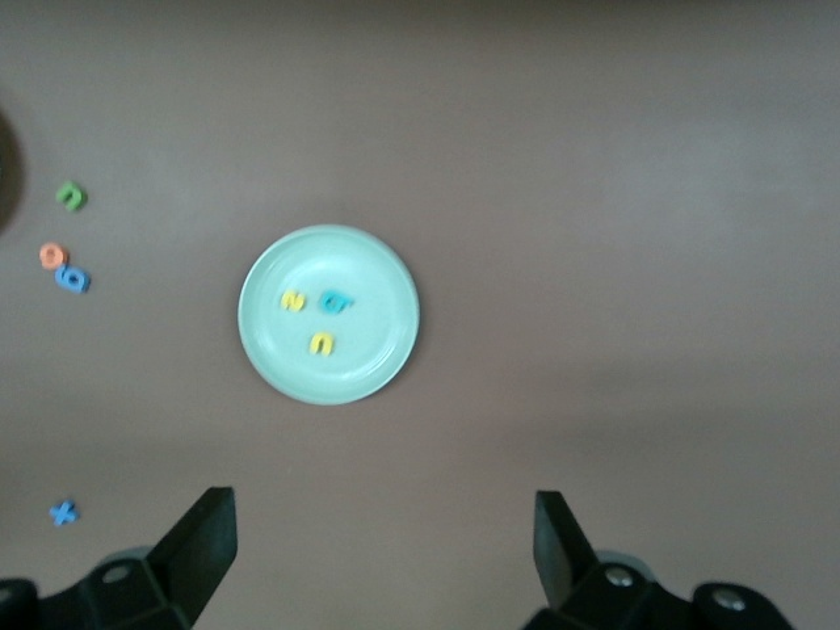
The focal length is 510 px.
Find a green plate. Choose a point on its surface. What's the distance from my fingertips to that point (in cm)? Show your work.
Where the fingertips would meet: at (389, 502), depth ≈ 16.4 cm
Green plate: at (357, 289), depth ≈ 58.5 cm
Forward = object depth − fingertip depth = 58.5 − 16.4 = 42.1 cm
Right of the fingertips ≈ -6.5 cm
Down from the fingertips ≈ -9.2 cm
Distance = √(forward² + right² + down²) = √(42.1² + (-6.5)² + (-9.2)²) = 43.6 cm
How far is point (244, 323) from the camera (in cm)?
56.8
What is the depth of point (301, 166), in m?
0.573
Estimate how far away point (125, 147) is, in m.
0.561
